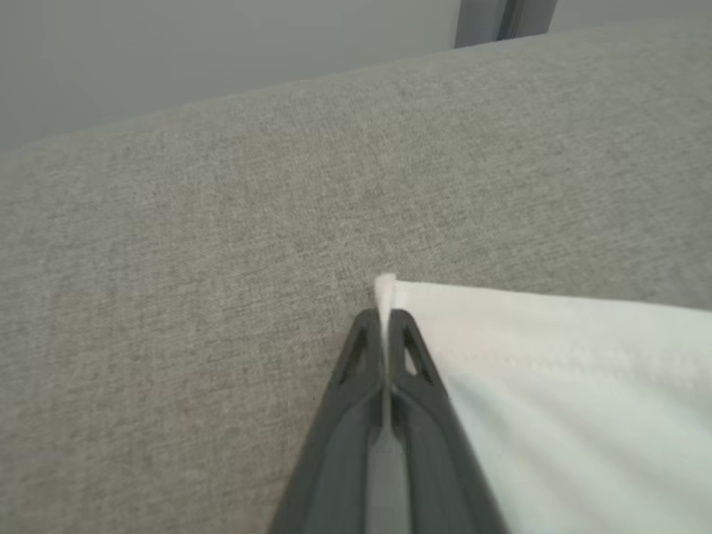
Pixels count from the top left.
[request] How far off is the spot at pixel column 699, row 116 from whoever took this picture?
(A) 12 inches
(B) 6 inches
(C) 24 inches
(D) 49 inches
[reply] B
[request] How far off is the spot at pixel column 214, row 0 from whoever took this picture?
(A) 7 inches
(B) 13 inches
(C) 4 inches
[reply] B
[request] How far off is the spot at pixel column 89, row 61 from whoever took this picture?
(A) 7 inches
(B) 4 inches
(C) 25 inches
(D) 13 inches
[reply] D
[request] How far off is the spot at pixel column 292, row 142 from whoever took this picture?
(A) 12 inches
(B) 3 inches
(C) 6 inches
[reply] C
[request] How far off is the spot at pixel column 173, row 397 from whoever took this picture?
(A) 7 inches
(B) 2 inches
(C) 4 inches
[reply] C
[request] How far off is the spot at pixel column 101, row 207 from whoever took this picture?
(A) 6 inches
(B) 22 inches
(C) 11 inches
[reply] A
